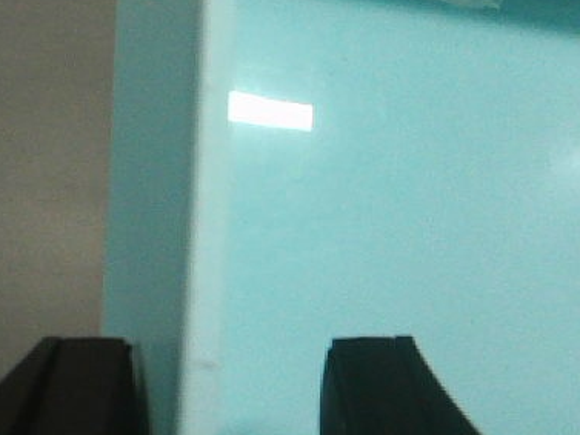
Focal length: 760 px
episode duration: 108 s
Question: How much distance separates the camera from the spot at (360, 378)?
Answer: 98 millimetres.

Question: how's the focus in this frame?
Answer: It's soft and blurry overall, with little fine detail.

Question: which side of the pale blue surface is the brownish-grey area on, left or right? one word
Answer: left

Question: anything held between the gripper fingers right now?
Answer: No, the gap between the two dark fingers looks empty.

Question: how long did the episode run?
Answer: 108 s

